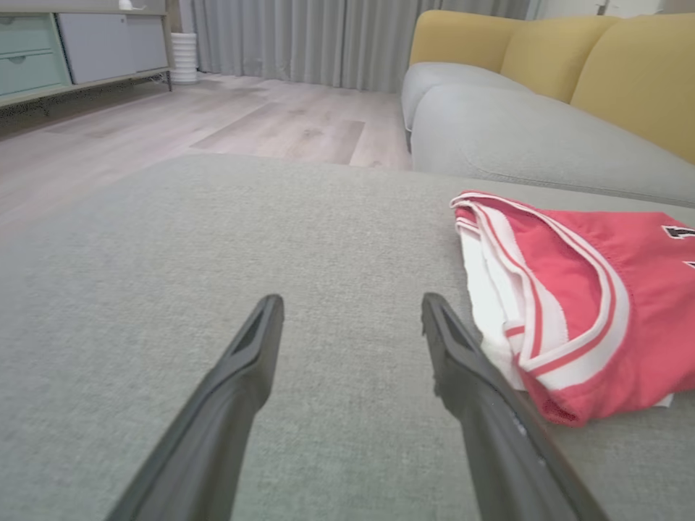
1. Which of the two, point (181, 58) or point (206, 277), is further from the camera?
Point (181, 58)
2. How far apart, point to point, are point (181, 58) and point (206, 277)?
3197 millimetres
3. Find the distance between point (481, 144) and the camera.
696 millimetres
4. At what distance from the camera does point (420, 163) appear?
1069 millimetres
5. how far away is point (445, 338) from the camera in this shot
88 millimetres
